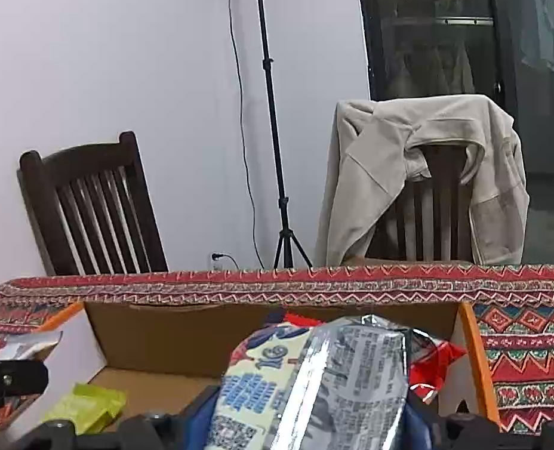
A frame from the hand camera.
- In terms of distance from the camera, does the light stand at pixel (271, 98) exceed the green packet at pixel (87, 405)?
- Yep.
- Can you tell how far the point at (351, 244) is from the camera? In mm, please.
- About 1162 mm.
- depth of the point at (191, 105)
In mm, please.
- The camera is 1466 mm from the point at (191, 105).
